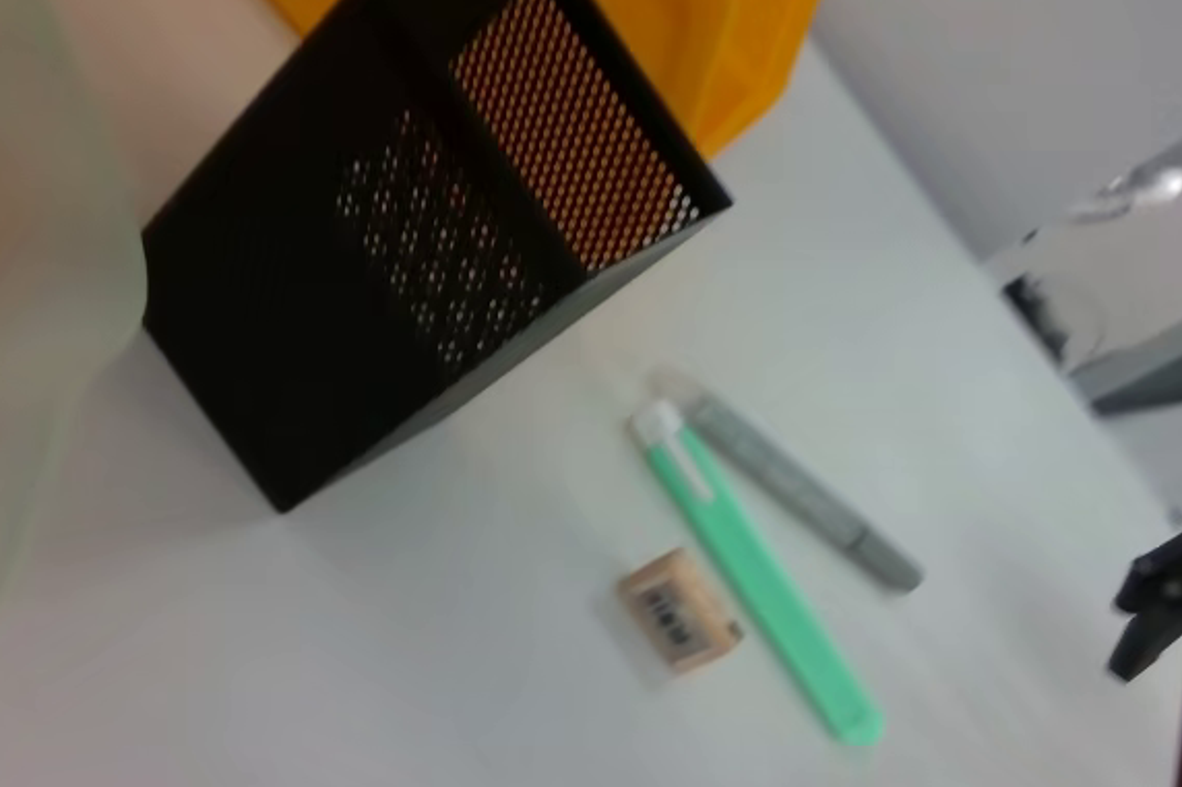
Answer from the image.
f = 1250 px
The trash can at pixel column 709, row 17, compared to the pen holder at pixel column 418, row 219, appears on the right side in the image.
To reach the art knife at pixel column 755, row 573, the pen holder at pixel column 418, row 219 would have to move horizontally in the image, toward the right.
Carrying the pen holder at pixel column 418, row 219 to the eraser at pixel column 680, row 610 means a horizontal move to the right in the frame.
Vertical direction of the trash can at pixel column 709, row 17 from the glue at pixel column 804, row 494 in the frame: up
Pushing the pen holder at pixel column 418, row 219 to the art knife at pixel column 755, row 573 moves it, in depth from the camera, farther
